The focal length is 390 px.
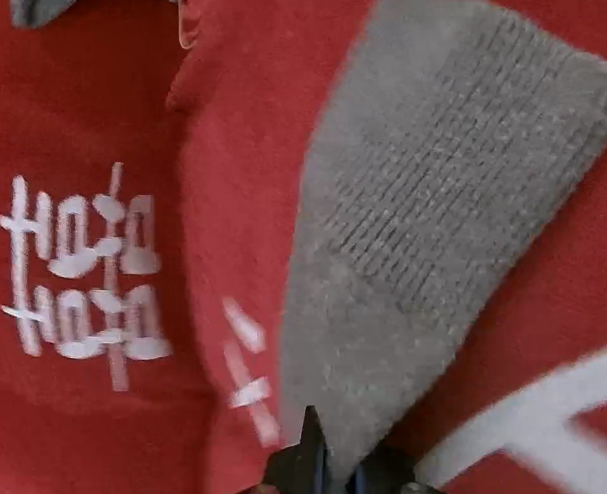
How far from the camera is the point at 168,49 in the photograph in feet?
1.018

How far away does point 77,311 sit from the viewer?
0.941 ft

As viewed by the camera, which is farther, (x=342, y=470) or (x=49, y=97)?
(x=49, y=97)

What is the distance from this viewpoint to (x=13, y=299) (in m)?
0.260

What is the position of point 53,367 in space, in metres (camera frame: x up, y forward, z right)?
(-0.094, 0.282, -0.226)

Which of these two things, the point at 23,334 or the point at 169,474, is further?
the point at 169,474

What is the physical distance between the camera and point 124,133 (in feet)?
0.956

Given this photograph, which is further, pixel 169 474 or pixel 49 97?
pixel 169 474

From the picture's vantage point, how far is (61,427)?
0.287 metres

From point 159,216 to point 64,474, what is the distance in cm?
27.3

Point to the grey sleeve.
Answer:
(427, 218)

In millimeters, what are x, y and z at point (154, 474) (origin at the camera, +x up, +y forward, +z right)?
(-225, 329, -160)

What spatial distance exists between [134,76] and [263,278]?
0.225 meters

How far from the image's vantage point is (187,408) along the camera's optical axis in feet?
1.142

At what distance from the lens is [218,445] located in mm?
343

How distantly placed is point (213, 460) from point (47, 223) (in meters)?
0.276

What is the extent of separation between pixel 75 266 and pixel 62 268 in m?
0.012

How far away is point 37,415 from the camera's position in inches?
10.88
